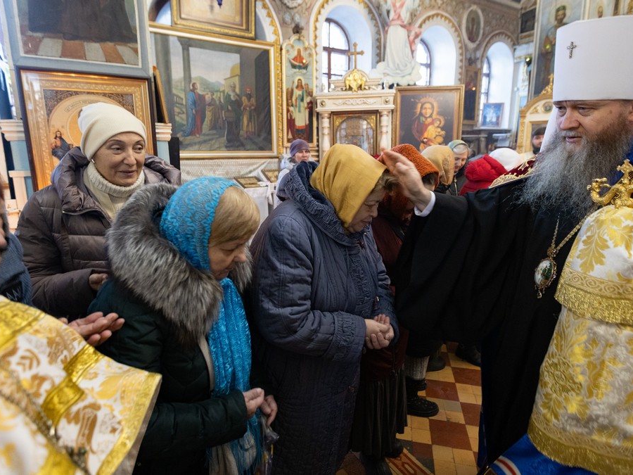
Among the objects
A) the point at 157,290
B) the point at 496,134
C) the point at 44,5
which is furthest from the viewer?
the point at 496,134

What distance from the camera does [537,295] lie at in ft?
5.24

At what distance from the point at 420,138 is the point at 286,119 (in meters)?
3.89

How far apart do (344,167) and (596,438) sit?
1.32m

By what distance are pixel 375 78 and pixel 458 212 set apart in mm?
10873

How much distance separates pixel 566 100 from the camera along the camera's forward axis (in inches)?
69.1

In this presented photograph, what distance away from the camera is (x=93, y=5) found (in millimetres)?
5809

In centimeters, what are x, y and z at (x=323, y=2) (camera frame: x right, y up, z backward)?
(22, 746, -1246)

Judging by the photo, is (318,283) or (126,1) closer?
(318,283)

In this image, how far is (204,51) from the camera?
9887 mm

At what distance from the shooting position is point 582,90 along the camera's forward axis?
1693 mm

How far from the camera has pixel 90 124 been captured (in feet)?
6.69

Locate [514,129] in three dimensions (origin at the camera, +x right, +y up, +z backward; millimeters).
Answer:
(8272, 4508, -16549)

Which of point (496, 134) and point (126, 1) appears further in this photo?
point (496, 134)

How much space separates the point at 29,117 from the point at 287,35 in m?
8.38

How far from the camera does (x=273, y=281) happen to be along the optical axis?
1.61m

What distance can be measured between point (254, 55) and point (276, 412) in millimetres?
10540

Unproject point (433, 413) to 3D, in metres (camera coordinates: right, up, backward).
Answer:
(0.93, -1.40, -3.14)

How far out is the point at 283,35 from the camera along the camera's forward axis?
11665mm

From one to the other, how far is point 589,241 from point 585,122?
2.09 feet

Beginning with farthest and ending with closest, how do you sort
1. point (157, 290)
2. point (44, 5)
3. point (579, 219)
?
point (44, 5)
point (579, 219)
point (157, 290)

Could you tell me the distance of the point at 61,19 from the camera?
18.5 ft

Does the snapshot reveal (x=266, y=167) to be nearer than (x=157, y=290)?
No
